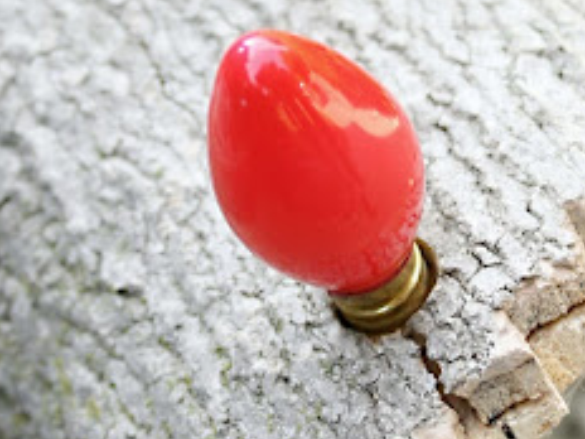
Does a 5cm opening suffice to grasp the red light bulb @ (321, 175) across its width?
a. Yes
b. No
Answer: a
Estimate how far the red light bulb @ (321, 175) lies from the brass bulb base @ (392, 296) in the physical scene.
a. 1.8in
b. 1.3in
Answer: b
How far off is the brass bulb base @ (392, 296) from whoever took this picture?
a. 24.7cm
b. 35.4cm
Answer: b
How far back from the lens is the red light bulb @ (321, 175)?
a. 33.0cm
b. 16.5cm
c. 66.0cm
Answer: a
